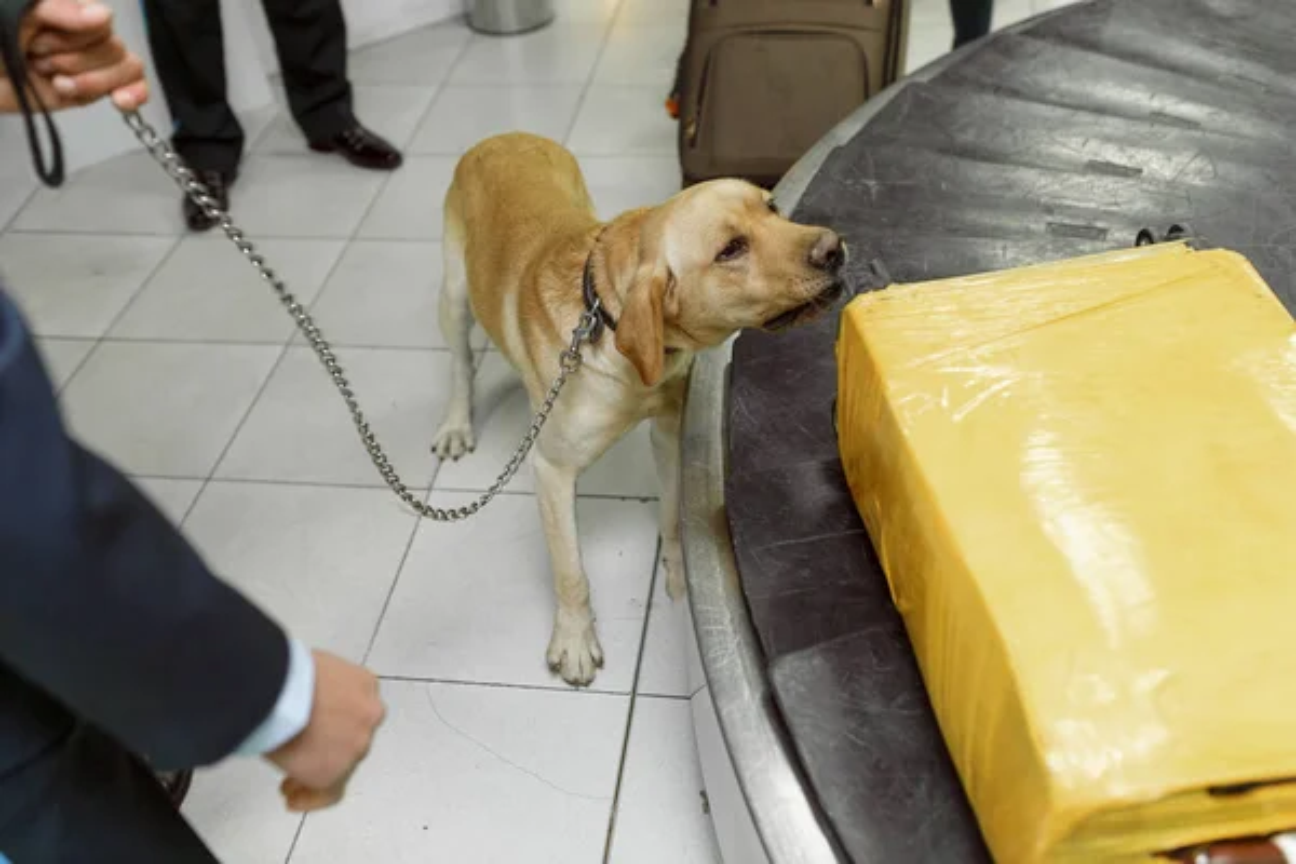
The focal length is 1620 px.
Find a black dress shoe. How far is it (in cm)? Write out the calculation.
Position in the image: (361, 150)
Edge pixels: (312, 141), (402, 158)
Apparent size = √((402 - 312)² + (158 - 141)²) = 92 px
True size ≈ 19.9 cm
Depth = focal length · true size / apparent size = 1620 · 19.9 / 92 = 350.4 cm
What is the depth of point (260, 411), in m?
2.851
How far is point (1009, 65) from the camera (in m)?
2.772
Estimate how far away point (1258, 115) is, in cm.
258.8
